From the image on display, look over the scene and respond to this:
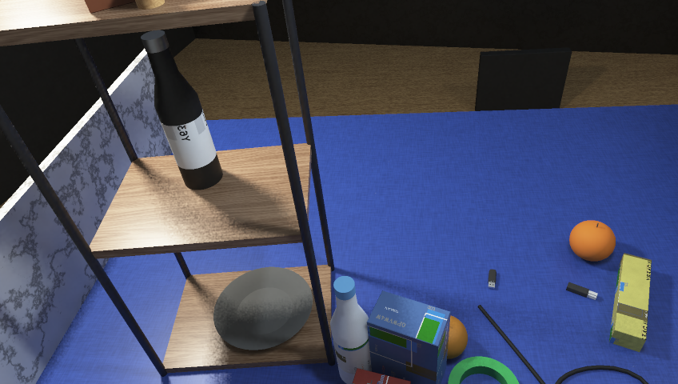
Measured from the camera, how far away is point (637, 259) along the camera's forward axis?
2.988ft

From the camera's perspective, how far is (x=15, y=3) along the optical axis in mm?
526

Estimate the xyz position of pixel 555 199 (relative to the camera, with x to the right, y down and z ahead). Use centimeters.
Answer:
(48.8, 1.7, 110.5)

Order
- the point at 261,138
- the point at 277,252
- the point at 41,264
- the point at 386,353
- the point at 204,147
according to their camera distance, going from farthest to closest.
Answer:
the point at 261,138
the point at 277,252
the point at 41,264
the point at 386,353
the point at 204,147

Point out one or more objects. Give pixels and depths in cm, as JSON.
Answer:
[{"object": "bottle", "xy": [349, 330], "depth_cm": 72.2}, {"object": "plug", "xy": [581, 290], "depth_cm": 90.2}, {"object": "box", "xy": [408, 339], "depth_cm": 70.3}, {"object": "plate", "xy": [262, 308], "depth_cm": 93.4}]

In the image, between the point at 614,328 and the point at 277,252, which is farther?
the point at 277,252

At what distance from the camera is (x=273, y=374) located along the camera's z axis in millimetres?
849

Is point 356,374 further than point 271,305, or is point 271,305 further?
point 271,305

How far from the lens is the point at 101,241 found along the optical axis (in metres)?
0.678

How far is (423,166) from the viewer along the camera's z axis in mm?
1241

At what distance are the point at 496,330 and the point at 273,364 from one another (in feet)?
1.304

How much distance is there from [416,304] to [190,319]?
453 millimetres

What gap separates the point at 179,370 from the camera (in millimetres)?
866

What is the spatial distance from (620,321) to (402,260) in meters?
0.398

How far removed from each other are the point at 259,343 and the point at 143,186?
1.103ft

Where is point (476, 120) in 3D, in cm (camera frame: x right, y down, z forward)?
(38.5, -20.1, 137.5)

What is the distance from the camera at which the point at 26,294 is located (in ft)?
2.831

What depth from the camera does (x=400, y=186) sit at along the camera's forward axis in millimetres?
1193
